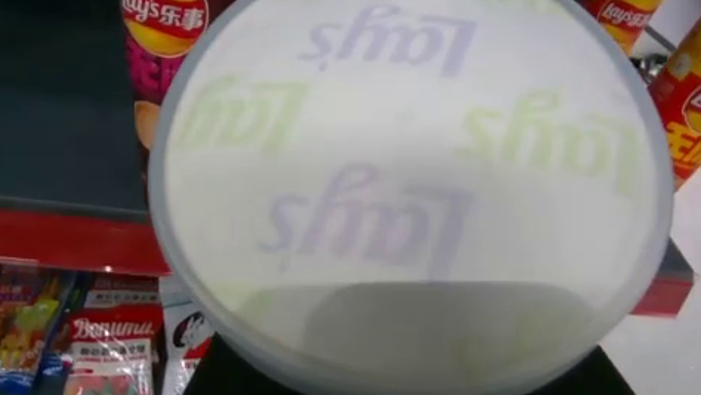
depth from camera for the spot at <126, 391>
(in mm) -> 653mm
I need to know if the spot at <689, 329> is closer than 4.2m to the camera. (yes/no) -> yes
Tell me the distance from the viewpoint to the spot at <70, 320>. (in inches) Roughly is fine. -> 27in
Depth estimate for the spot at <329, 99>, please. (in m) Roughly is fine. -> 0.08m
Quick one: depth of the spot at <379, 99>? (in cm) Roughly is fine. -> 8cm
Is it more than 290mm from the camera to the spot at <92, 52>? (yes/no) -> yes
